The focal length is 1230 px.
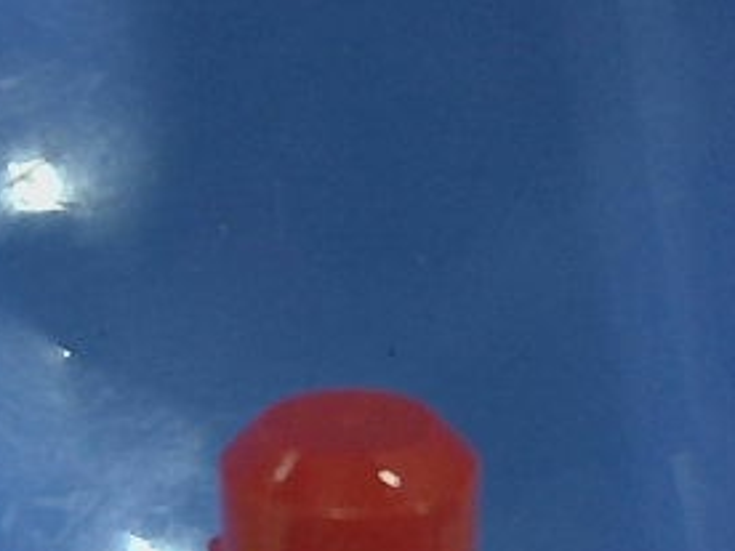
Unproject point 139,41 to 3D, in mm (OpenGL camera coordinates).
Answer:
(-39, 40, -212)

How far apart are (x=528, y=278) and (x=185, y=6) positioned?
79mm

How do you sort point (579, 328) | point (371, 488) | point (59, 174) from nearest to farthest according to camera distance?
point (371, 488) → point (59, 174) → point (579, 328)

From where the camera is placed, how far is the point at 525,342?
0.769 feet

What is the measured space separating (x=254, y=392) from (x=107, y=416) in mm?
28

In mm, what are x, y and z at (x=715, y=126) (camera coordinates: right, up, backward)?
(62, 27, -232)

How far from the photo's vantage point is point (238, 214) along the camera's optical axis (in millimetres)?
221

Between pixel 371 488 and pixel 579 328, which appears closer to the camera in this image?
pixel 371 488

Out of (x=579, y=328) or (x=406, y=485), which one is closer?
(x=406, y=485)

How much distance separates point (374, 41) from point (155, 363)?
7.0 centimetres

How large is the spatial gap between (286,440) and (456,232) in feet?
0.357

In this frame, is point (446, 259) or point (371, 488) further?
point (446, 259)

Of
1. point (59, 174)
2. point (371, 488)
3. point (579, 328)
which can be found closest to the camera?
point (371, 488)

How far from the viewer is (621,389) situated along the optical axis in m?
0.240

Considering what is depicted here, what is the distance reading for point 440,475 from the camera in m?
0.122

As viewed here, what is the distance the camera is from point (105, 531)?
0.229m

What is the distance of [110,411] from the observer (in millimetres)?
224

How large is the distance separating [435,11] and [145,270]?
68 millimetres

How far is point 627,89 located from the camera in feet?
0.747

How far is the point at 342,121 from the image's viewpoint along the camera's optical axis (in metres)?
0.220

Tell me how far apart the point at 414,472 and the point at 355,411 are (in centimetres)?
1.2

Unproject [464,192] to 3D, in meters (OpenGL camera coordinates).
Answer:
(0.017, 0.015, -0.227)

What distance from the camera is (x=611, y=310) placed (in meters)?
0.236
